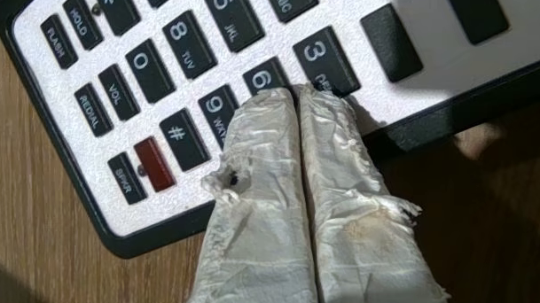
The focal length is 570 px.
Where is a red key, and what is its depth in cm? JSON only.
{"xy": [146, 149], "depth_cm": 16.1}
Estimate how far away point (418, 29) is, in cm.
11.8
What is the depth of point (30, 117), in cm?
21.5
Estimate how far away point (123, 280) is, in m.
0.211
